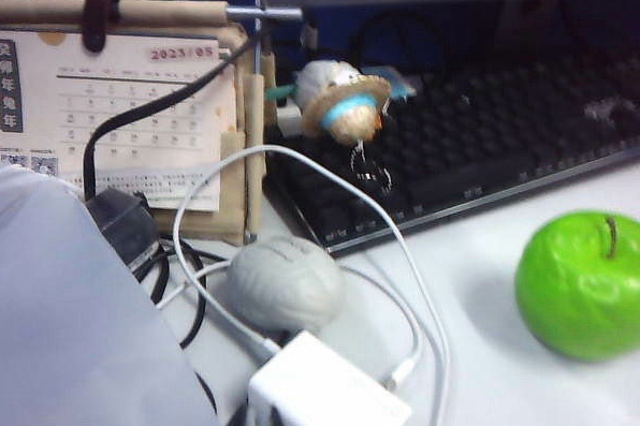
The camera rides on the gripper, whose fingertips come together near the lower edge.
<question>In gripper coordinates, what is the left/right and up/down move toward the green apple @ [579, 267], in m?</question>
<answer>Right: 0.150 metres / down: 0.067 metres</answer>
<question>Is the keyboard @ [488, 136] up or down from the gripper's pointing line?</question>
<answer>Down</answer>
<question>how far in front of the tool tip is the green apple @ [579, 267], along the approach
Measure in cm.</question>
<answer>About 14.7 centimetres</answer>
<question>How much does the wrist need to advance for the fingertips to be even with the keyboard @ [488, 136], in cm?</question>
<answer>About 32.8 centimetres</answer>
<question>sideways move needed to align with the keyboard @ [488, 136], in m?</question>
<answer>Right: 0.159 metres</answer>
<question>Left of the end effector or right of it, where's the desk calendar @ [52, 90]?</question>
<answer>Left</answer>
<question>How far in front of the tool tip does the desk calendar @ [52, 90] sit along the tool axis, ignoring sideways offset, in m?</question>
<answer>About 0.262 metres</answer>
